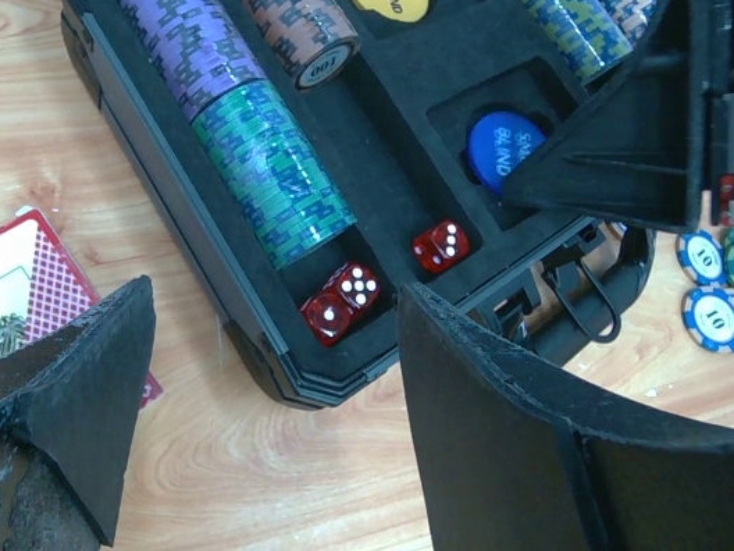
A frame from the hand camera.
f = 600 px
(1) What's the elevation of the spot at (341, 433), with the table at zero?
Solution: 0.0 cm.
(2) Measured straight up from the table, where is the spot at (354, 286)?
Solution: 4.8 cm.
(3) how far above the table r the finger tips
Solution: 12.3 cm.
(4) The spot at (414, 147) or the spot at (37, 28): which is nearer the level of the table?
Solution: The spot at (37, 28).
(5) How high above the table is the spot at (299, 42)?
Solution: 6.4 cm.
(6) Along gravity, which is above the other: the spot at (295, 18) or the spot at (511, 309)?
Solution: The spot at (295, 18).
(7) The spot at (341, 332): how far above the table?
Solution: 4.6 cm.
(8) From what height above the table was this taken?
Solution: 26.2 cm.
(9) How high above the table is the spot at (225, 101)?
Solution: 6.7 cm.
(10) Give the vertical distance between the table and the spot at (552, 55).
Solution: 5.3 cm.
